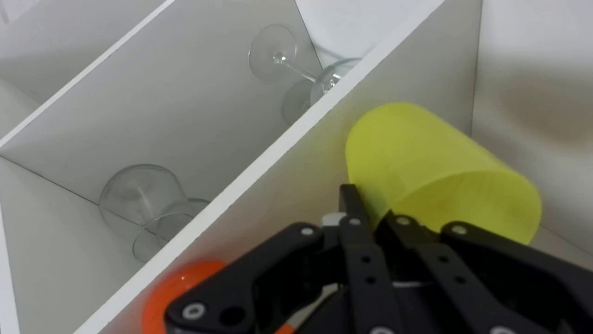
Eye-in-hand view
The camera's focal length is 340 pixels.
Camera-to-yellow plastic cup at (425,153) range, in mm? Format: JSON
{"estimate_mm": 151}
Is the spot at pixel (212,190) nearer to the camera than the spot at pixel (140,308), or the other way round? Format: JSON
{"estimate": "spot at pixel (140,308)"}
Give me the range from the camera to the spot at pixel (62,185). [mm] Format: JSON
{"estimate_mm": 376}
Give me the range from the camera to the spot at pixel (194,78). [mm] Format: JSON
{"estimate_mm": 404}
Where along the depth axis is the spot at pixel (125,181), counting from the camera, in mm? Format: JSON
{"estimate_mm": 389}
